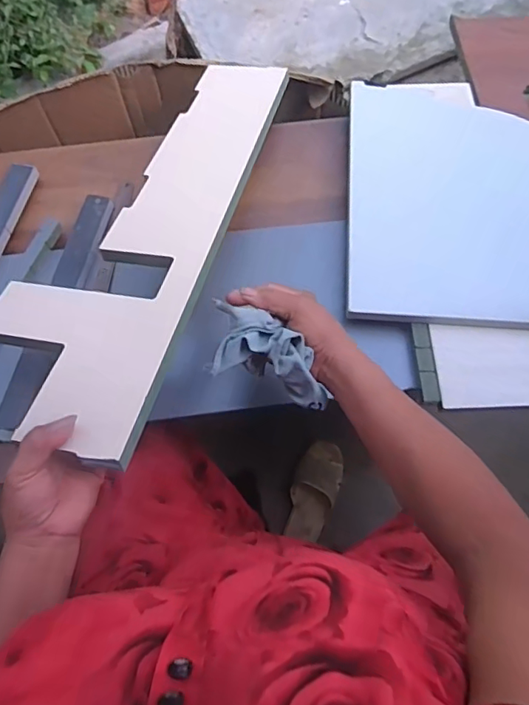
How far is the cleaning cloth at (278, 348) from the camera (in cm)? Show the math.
Endpoints: (213, 355), (333, 398)
Physical size ≈ 11.9 cm
Size in pixels = √((333 - 213)² + (398 - 355)²) = 127 px
Focal length ≈ 520 px
Distance = focal length × physical size / size in pixels = 520 × 11.9 / 127 = 48.7 cm
